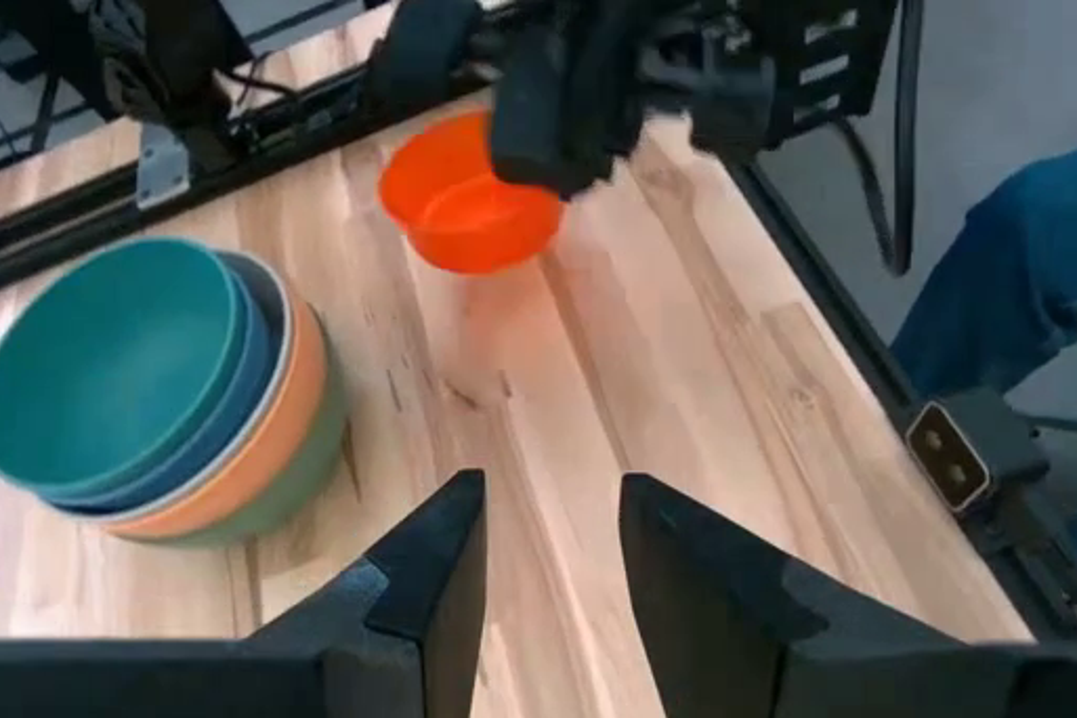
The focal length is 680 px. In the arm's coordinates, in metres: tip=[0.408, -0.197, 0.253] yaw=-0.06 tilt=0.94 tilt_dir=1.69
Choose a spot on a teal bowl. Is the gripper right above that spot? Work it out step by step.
Teal bowl: pixel (114, 368)
Where the gripper would land: (652, 709)
Gap right in the image ≈ -0.279 m
Gap up in the image ≈ 0.177 m
Image right, in the arm's axes = (cos(yaw), sin(yaw)) = (cos(-0.06), sin(-0.06)) = (0.998, -0.060)
Image up, in the arm's axes = (-sin(yaw), cos(yaw)) = (0.060, 0.998)
Move = gap right × image right + gap up × image up = -0.279 × (0.998, -0.060) + 0.177 × (0.060, 0.998) = (-0.268, 0.193) m
New position = tip + move = (0.408, -0.197) + (-0.268, 0.193) = (0.140, -0.004) m
Length of the move = √((-0.268)² + 0.193²) = 0.330 m
Lined up (within 0.02 m)? 0.330 ≥ 0.02, so no
